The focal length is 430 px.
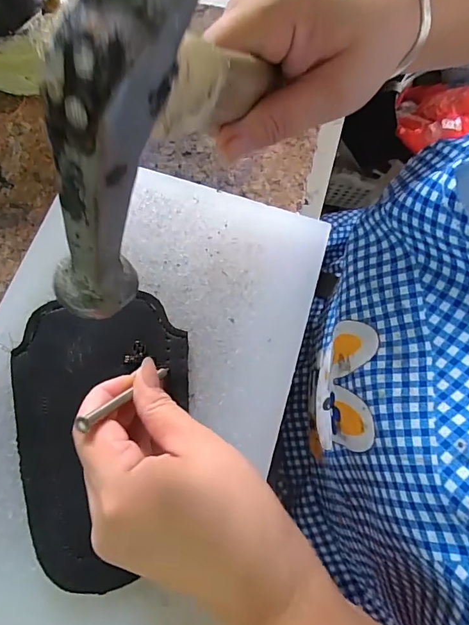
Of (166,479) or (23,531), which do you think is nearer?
(166,479)

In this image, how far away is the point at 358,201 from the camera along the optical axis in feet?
2.41

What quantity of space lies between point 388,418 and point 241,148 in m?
0.13

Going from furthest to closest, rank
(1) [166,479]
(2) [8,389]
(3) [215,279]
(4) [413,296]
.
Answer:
1. (3) [215,279]
2. (2) [8,389]
3. (4) [413,296]
4. (1) [166,479]

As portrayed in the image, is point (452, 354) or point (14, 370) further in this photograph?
point (14, 370)

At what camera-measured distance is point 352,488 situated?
230 mm

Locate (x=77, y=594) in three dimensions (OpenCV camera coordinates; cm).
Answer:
(-8.2, 14.4, 21.7)

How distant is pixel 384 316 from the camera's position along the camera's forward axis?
0.21 m

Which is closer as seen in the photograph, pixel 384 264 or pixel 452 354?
pixel 452 354

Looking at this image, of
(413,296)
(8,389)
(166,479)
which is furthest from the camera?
(8,389)

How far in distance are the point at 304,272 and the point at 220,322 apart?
67 mm

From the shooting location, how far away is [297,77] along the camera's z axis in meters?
0.18

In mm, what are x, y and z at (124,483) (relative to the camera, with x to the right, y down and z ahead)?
(-45, 67, 168)

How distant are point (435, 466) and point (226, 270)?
163mm

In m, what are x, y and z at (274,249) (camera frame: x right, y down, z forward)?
(0.024, -0.044, 0.295)

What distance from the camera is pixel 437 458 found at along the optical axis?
0.566 ft

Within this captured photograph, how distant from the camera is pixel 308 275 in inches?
11.55

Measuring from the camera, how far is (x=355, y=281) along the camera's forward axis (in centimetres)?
23.0

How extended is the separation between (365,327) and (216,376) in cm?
9.4

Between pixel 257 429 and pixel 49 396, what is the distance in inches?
4.93

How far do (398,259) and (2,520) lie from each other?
0.813 ft

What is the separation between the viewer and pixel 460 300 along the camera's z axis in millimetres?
189

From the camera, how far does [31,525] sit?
0.23m
